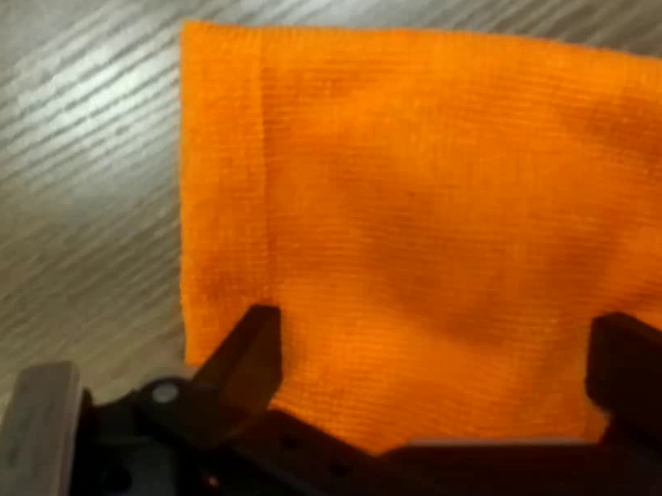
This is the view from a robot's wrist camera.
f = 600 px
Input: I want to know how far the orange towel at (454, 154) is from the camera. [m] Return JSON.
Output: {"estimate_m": 0.145}
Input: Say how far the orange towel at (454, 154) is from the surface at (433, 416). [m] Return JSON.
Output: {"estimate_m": 0.067}
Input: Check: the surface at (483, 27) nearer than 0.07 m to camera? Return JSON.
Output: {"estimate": false}
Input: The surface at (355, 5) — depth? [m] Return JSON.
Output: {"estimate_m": 0.148}
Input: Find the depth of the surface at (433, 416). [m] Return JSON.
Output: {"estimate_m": 0.154}
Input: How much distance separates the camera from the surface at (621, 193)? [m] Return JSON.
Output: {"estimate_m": 0.146}
